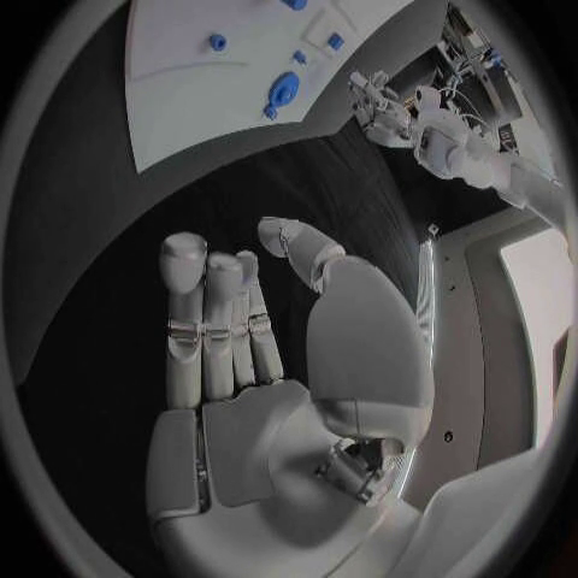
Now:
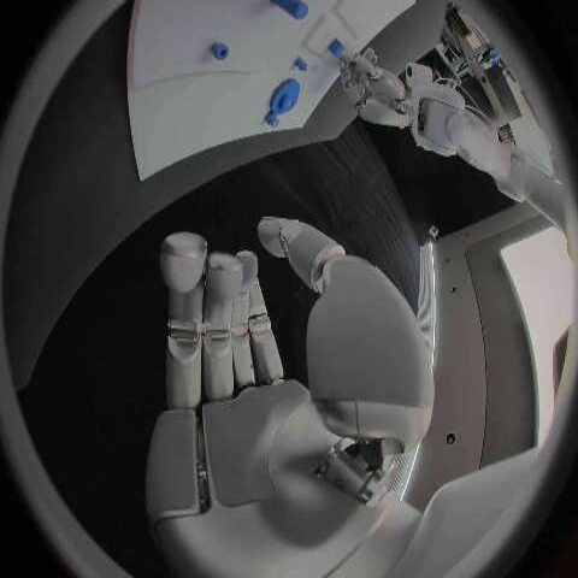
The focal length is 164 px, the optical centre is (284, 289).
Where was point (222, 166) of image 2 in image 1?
[220, 160]
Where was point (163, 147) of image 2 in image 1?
[160, 139]
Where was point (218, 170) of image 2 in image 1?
[216, 163]
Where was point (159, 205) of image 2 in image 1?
[157, 198]
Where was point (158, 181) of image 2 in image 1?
[155, 173]
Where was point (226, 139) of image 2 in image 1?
[225, 131]
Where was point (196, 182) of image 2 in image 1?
[194, 175]
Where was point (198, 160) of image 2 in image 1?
[196, 153]
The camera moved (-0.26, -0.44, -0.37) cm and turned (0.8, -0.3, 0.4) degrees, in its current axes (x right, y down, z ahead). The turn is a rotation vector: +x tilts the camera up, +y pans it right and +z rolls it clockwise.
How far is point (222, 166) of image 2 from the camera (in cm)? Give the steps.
In image 1: (220, 160)
Lens distortion: too large to triangulate
Depth by eye ≈ 30.0 cm
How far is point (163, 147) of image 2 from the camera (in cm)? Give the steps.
In image 1: (160, 139)
Lens distortion: too large to triangulate
Depth by eye ≈ 14.6 cm
